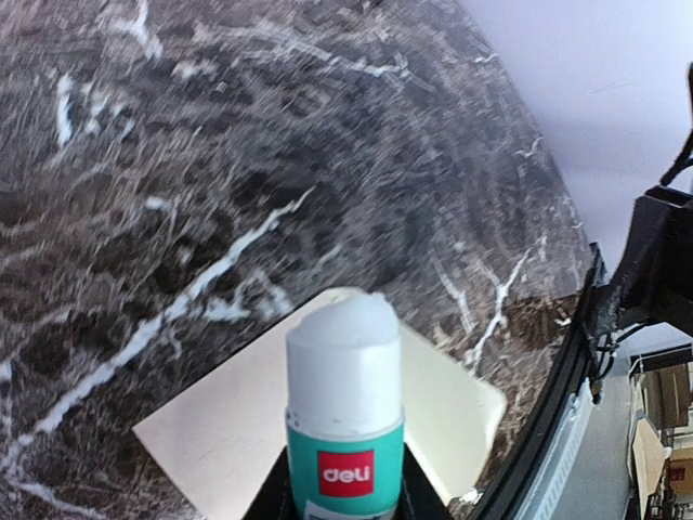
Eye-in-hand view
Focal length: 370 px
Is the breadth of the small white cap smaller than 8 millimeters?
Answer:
no
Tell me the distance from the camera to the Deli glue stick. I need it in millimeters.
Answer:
57 millimeters
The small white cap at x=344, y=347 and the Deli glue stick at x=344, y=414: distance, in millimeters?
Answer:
11 millimeters
